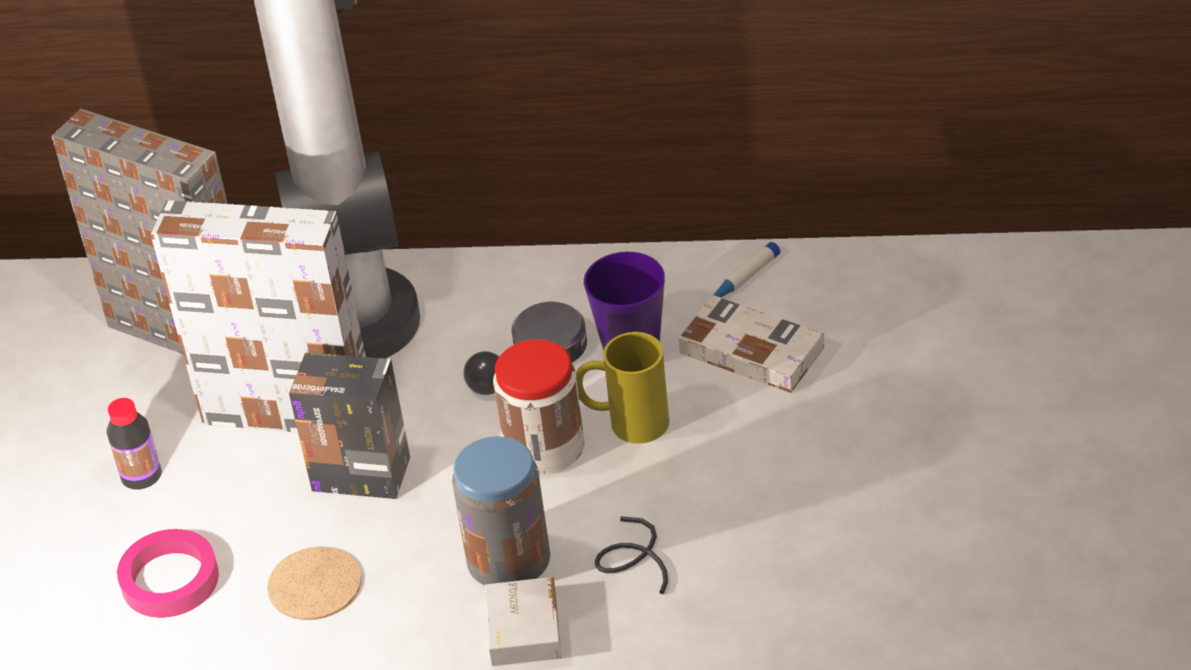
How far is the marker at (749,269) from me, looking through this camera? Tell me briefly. About 3.06 m.
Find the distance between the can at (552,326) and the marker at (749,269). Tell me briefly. About 0.25 m, straight-line.
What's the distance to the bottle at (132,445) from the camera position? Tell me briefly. Depth: 2.86 m.
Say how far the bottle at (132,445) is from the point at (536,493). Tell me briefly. Best guess: 0.48 m.
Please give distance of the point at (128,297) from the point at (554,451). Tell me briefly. About 0.56 m apart.
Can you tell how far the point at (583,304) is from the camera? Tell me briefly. 3.06 m.
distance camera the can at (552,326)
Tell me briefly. Estimated at 2.99 m.
